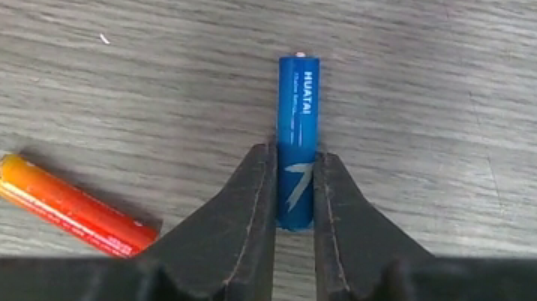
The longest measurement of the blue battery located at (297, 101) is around 0.043 m.
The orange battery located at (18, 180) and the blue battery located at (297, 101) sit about 0.069 m from each other.
